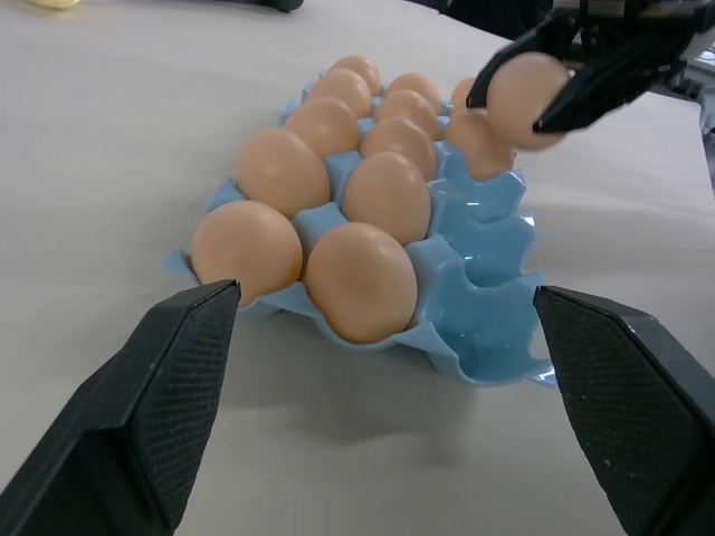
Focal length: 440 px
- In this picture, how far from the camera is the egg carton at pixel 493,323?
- Roughly 14.1 cm.
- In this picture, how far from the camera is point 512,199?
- Roughly 19.2 cm.
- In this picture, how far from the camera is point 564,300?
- Roughly 9.1 cm.
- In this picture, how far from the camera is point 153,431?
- Roughly 6.2 cm.
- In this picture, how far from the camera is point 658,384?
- Roughly 6.3 cm.
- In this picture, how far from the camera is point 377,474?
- Roughly 12.5 cm.
